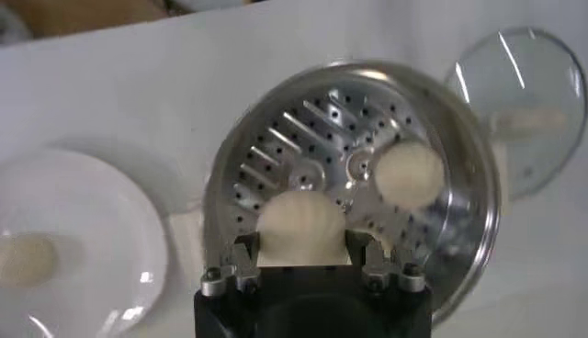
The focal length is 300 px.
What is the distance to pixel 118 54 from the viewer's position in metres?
0.436

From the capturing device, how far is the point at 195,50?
449 millimetres

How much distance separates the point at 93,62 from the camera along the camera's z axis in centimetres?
43.4

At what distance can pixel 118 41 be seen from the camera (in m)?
0.433

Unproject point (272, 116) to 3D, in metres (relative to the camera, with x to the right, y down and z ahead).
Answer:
(-0.026, -0.064, 0.334)

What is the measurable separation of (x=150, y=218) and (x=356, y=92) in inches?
14.04

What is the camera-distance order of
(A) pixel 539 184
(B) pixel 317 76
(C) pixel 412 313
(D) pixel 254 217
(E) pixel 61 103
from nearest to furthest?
1. (C) pixel 412 313
2. (B) pixel 317 76
3. (D) pixel 254 217
4. (E) pixel 61 103
5. (A) pixel 539 184

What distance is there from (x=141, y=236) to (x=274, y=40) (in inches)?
14.57

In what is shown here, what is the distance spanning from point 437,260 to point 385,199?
103 mm

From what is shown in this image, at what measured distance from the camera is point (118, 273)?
1.604ft

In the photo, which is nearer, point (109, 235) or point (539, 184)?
point (109, 235)

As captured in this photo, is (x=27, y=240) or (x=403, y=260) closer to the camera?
(x=403, y=260)

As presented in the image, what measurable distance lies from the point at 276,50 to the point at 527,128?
41.3 centimetres

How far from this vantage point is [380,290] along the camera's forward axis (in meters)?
0.148

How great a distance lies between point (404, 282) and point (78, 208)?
501 millimetres

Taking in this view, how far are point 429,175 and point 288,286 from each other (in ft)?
0.765

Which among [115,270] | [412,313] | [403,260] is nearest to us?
[412,313]

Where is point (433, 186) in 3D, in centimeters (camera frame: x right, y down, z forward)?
(15.0, 1.4, 32.9)

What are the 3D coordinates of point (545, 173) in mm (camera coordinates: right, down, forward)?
(463, -2, 556)

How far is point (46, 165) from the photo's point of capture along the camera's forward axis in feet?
1.427

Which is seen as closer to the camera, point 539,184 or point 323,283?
point 323,283

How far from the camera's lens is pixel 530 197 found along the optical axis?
56.1cm

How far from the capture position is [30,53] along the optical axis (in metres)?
0.422
